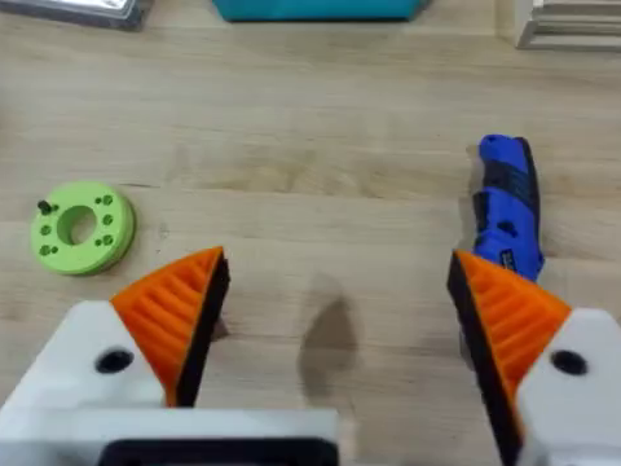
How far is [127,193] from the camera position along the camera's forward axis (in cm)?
46.8

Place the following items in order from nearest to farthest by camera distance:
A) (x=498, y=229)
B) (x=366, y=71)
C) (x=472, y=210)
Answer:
(x=498, y=229) < (x=472, y=210) < (x=366, y=71)

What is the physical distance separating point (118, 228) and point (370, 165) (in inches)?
9.38

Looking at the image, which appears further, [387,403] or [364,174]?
[364,174]

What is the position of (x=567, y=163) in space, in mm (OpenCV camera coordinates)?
(238, -64, 427)

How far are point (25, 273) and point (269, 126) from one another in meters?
0.269

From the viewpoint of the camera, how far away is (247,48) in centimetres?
50.3

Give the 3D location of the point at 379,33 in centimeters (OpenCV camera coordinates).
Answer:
(7.3, -21.1, 49.2)

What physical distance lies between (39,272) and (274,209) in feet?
0.746

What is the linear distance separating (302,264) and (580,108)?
12.06 inches

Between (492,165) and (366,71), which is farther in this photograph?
(366,71)

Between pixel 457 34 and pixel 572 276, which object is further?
pixel 457 34

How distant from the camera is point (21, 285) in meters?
0.451

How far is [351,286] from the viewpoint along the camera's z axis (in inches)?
16.42

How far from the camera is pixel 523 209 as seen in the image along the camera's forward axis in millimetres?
383

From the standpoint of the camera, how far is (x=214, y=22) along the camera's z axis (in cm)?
51.8

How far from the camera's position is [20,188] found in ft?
1.581

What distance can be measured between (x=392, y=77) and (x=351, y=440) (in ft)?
1.123

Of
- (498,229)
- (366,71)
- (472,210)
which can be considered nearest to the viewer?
(498,229)

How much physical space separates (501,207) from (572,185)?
0.091m

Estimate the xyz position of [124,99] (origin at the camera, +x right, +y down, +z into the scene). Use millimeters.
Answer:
(-193, -140, 500)

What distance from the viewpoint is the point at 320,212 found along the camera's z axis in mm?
440

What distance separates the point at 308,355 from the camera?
1.327 ft
